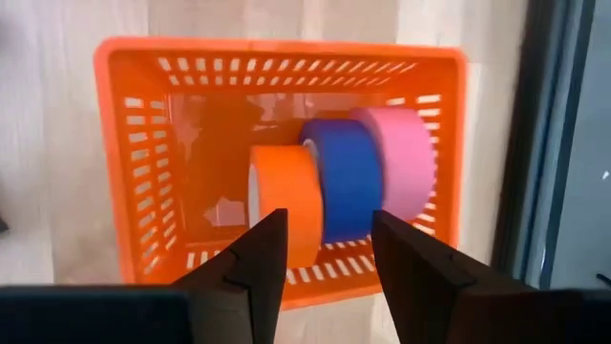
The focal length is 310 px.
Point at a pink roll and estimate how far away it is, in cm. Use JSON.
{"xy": [393, 123], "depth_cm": 14.0}
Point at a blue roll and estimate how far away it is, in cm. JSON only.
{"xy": [338, 139], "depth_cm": 13.6}
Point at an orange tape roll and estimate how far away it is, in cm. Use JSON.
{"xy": [283, 175], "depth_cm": 12.7}
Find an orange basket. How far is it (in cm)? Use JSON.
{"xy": [204, 96], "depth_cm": 16.5}
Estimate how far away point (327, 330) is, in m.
0.211
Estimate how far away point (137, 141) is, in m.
0.124
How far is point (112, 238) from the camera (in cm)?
16.6
